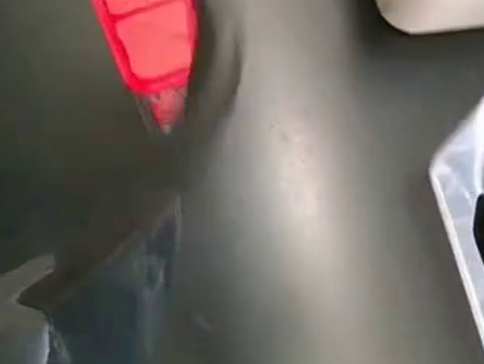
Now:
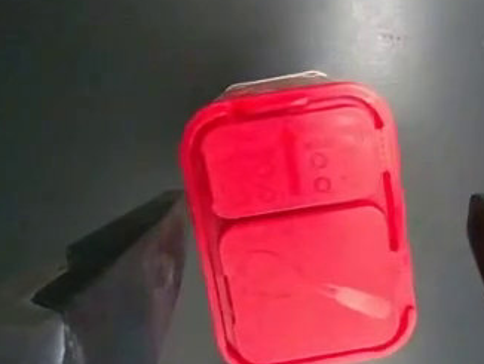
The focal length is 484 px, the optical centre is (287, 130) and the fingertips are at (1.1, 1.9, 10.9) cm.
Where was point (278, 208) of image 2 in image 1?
[142, 6]
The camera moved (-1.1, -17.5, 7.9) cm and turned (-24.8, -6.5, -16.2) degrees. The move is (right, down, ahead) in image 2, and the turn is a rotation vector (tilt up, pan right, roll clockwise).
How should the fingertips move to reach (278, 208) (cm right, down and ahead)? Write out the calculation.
In image 1: (142, 6)
Lens distortion: small
Without the rotation = (142, 6) rotated by (24.8, 6.5, 16.2) degrees = (254, -295)
Disparity in y = -295 - 208 = -503 px
Pixels from centre = -295 - 130 = -425 px
Depth = (focal length * move down - pixels from centre * move ahead) / disparity = (484 * (-17.5) - (-425) * 7.9) / (-503) = (-8470 - (-3357.5)) / (-503) = -5112.5 / (-503) = 10.2 cm
Right of the camera = (x - centre x) * depth / focal length = (278 - 287) * 10.2 / 484 = -0.2 cm
Down from the camera = (y - centre y) * depth / focal length = (208 - 130) * 10.2 / 484 = 1.6 cm
Offset = (right, down, depth) - fingertips = (-0.2, 1.6, 10.2) - (1.1, 1.9, 10.9) = (-1.3, -0.3, -0.7) cm
Would the fingertips close on that exact spot? yes
